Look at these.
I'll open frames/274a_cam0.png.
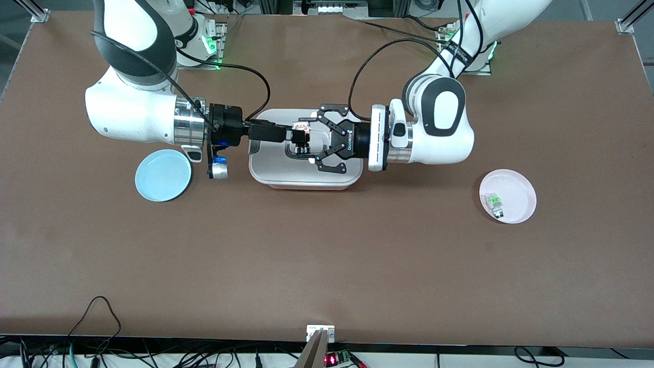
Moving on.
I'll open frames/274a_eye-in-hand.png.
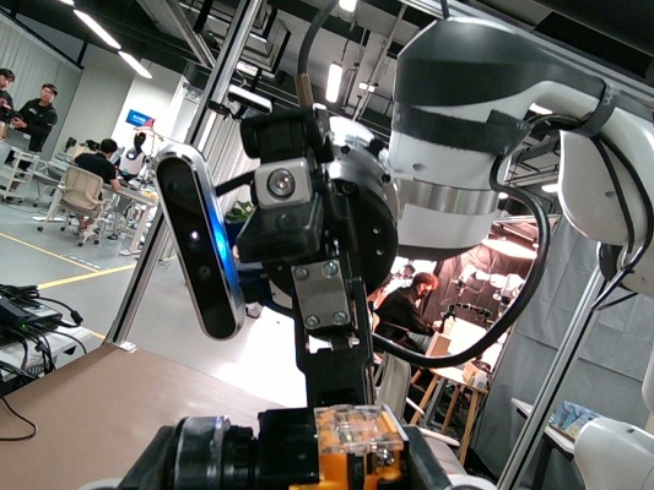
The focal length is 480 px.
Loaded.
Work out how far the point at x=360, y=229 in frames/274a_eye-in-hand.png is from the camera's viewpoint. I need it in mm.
272 mm
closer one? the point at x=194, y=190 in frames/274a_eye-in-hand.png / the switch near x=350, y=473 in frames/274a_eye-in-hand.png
the switch near x=350, y=473 in frames/274a_eye-in-hand.png
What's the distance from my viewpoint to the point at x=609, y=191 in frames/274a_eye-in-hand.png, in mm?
449 mm
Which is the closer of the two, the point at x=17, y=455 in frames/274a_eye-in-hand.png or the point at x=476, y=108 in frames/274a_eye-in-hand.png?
the point at x=476, y=108 in frames/274a_eye-in-hand.png
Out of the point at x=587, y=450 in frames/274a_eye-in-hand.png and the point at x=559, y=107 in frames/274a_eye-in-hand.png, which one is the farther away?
the point at x=587, y=450 in frames/274a_eye-in-hand.png
